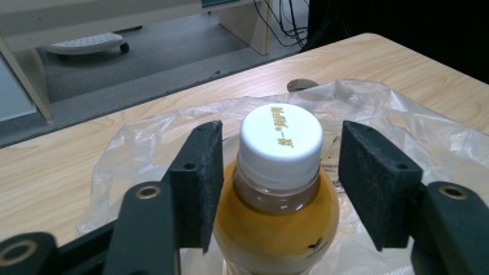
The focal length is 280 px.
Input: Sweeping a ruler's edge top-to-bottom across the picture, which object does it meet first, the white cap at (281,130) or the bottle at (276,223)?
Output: the white cap
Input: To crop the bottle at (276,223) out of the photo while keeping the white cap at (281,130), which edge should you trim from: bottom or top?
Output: bottom
